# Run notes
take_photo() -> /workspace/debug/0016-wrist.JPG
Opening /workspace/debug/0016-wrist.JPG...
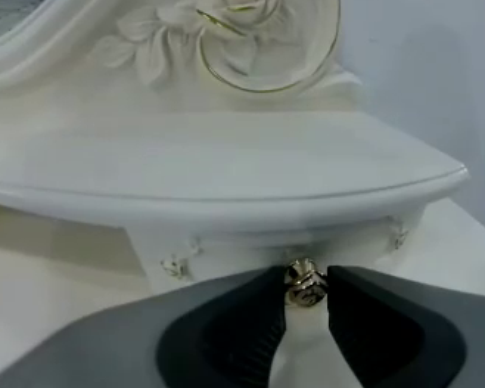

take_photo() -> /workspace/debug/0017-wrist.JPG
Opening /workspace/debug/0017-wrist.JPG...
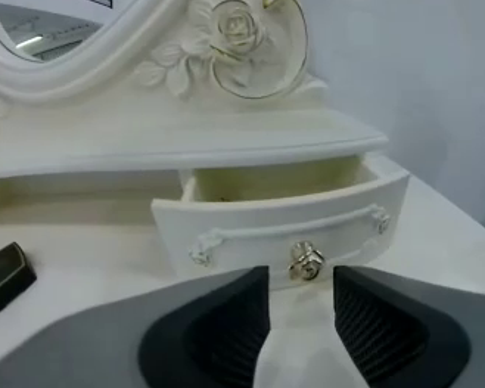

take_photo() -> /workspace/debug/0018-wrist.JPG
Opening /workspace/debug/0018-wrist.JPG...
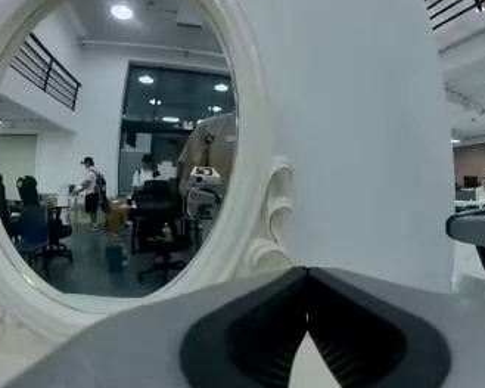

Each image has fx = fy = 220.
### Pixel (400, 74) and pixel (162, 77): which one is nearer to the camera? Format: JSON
{"answer": "pixel (162, 77)"}

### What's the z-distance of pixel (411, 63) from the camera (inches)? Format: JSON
{"answer_in": 18.1}

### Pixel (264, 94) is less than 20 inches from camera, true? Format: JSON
{"answer": true}

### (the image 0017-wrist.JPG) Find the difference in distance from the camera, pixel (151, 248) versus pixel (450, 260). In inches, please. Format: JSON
{"answer_in": 3.2}

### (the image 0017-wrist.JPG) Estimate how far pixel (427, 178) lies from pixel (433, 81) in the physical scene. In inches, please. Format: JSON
{"answer_in": 7.8}

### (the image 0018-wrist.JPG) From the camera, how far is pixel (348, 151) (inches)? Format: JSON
{"answer_in": 17.1}

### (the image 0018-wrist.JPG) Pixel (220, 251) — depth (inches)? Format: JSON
{"answer_in": 13.4}

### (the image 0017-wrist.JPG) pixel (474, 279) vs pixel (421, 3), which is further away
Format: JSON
{"answer": "pixel (421, 3)"}

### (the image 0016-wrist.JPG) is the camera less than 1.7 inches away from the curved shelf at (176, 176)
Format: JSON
{"answer": false}

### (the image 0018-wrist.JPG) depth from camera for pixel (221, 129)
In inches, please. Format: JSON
{"answer_in": 13.8}

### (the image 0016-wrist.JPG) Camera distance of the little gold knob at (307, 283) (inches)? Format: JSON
{"answer_in": 3.9}

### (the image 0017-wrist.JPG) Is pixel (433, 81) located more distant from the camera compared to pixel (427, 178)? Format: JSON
{"answer": false}

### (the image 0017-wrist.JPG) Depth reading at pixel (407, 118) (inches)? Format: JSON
{"answer_in": 11.6}

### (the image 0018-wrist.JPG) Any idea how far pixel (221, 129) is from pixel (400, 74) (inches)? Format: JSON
{"answer_in": 20.6}

